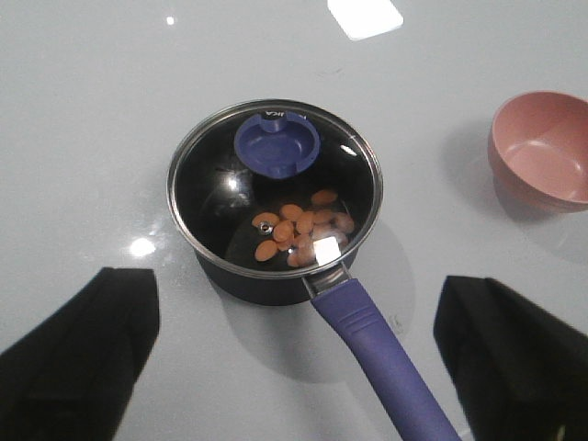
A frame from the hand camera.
the ham seen at [299, 226] depth value:
37.1 cm
measured depth of the spot at [158, 162]:
47.2 cm
the spot at [374, 167] camera distance:
36.8 cm
spatial distance the ham seen at [299, 226] to the spot at [374, 167]:
7.8 cm
